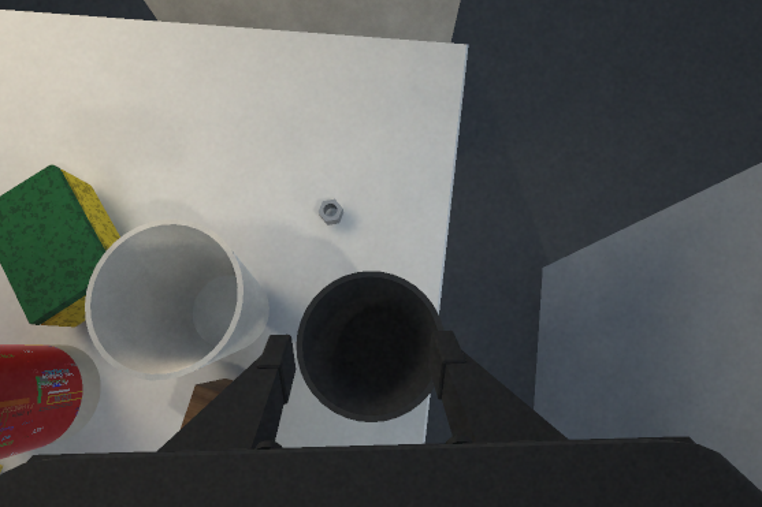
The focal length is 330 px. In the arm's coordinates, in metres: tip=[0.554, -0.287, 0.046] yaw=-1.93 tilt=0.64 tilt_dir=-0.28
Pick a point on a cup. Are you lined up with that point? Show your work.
Cup: at (368, 346)
Going straight down, the gripper lands at: (372, 347)
Offset right in the picture ≈ -0.003 m
Offset up in the picture ≈ 0.001 m
Picture right, in the arm's axes = (cos(yaw), sin(yaw)) = (cos(-1.93), sin(-1.93)) = (-0.352, -0.936)
Picture up, in the arm's axes = (-sin(yaw), cos(yaw)) = (0.936, -0.352)
Move = offset right * picture right + offset up * picture up = -0.003 * (-0.352, -0.936) + 0.001 * (0.936, -0.352) = (0.002, 0.002) m
Goal = tip + move = (0.554, -0.287) + (0.002, 0.002) = (0.556, -0.285) m
Length of the move = sqrt(0.002^2 + 0.002^2) = 0.003 m
Lined up (within 0.02 m)? 0.003 < 0.02, so yes
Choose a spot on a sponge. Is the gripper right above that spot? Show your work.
Sponge: at (49, 243)
Going straight down, the gripper lands at: (372, 347)
Offset right in the picture ≈ -0.217 m
Offset up in the picture ≈ 0.075 m
Picture right, in the arm's axes = (cos(yaw), sin(yaw)) = (cos(-1.93), sin(-1.93)) = (-0.352, -0.936)
Picture up, in the arm's axes = (-sin(yaw), cos(yaw)) = (0.936, -0.352)
Move = offset right * picture right + offset up * picture up = -0.217 * (-0.352, -0.936) + 0.075 * (0.936, -0.352) = (0.147, 0.177) m
Goal = tip + move = (0.554, -0.287) + (0.147, 0.177) = (0.701, -0.110) m
Length of the move = sqrt(0.147^2 + 0.177^2) = 0.230 m
Lined up (within 0.02 m)? 0.230 >= 0.02, so no
